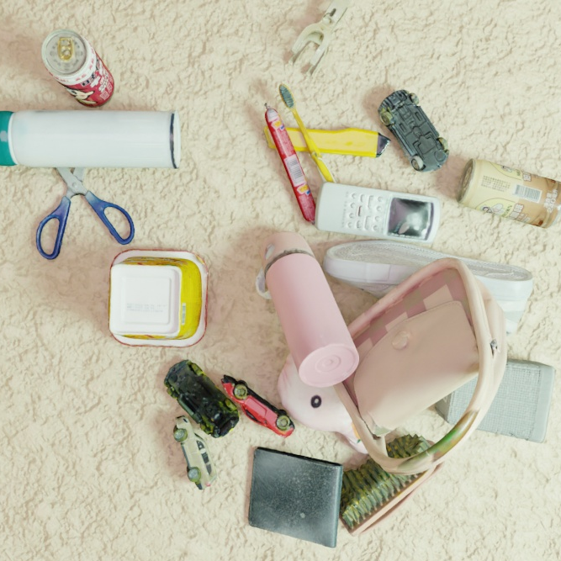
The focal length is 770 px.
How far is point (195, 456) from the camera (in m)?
0.902
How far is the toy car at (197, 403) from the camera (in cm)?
92.3
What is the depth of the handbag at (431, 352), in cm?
77.3
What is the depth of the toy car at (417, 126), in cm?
92.3
